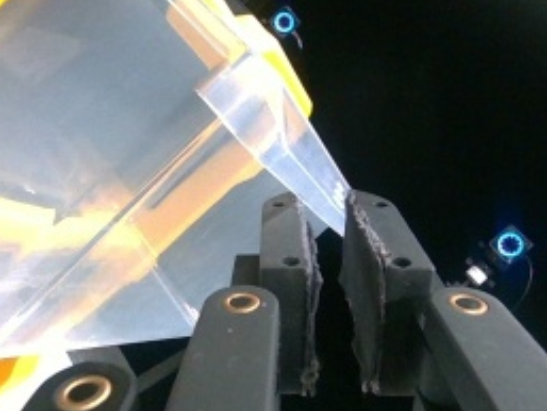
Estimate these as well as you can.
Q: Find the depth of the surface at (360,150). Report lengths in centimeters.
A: 127.2cm
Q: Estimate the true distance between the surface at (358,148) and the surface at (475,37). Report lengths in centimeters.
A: 41.4cm
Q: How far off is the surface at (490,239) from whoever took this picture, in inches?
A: 43.4in
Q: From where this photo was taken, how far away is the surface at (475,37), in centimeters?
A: 118.5cm
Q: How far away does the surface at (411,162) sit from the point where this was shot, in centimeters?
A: 122.4cm
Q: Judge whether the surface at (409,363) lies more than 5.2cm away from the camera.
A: yes
